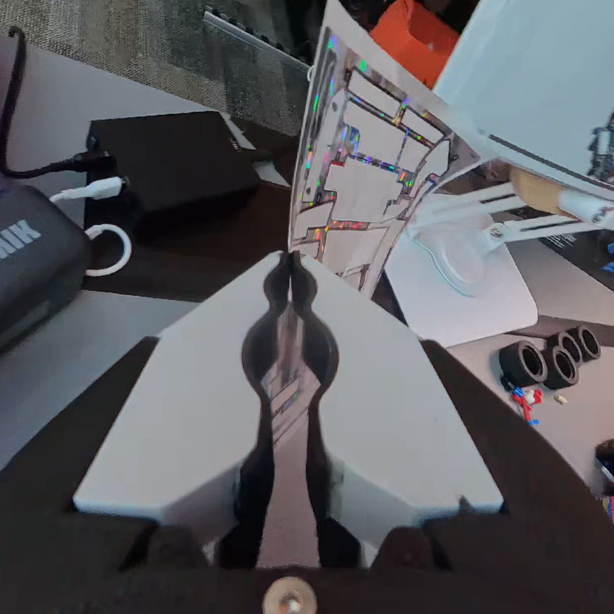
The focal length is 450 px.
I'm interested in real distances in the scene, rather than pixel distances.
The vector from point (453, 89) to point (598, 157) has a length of 98 mm.
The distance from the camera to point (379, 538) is 71 mm.
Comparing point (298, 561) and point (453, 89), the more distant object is point (298, 561).
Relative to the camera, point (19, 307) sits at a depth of 187 mm.
